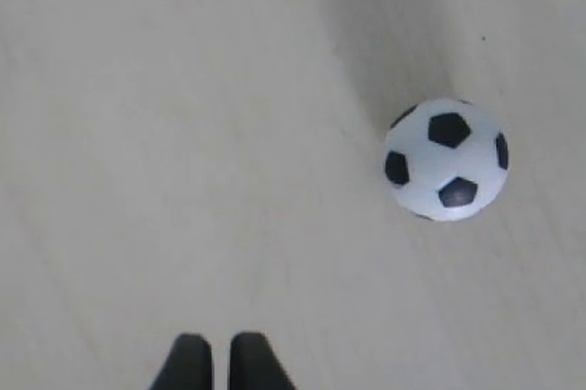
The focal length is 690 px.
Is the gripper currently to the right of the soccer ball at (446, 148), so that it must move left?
No.
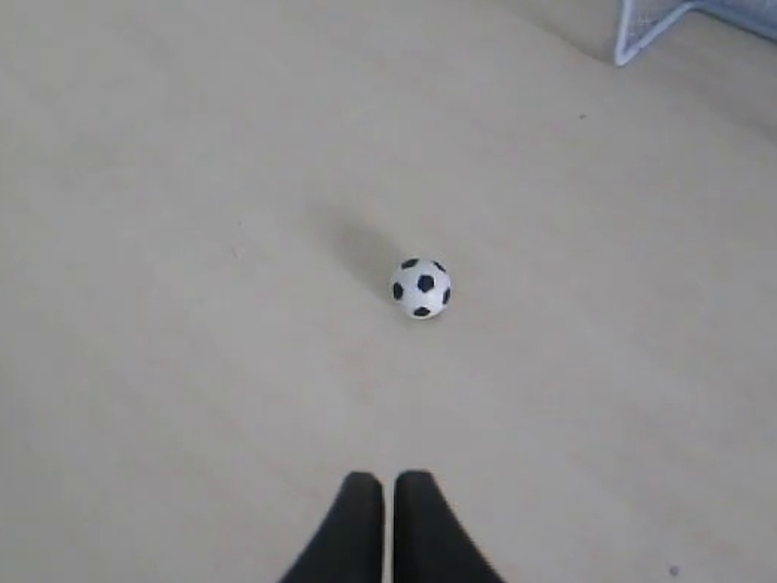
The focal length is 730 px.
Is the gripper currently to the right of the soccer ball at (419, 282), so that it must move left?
No.
